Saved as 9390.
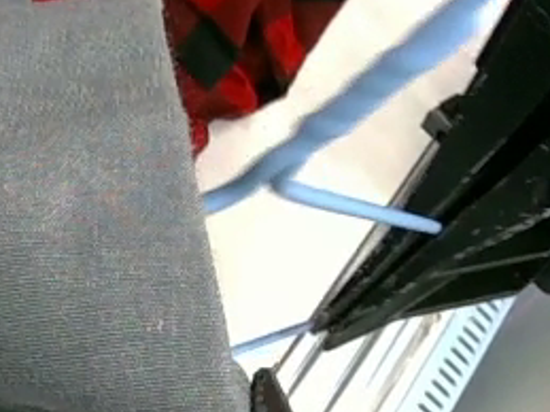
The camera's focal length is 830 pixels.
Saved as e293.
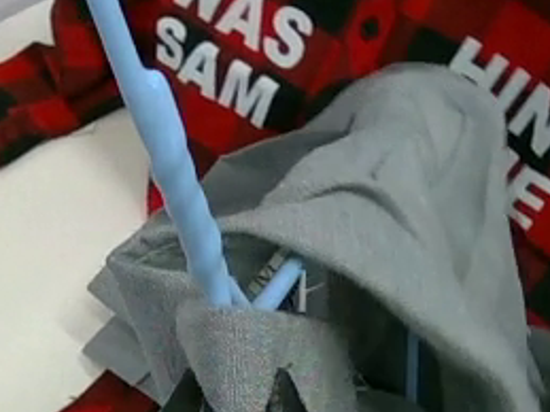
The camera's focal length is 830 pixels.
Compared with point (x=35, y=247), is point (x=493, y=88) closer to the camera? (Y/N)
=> Y
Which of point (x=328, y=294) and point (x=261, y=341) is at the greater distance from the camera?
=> point (x=328, y=294)
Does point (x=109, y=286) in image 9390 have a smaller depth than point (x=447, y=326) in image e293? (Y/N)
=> Y
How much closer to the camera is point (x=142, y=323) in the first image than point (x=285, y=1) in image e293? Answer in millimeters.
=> 431 millimetres
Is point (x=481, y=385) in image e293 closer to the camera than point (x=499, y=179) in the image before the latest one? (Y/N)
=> Y
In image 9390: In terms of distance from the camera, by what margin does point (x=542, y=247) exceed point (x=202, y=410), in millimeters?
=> approx. 162 millimetres
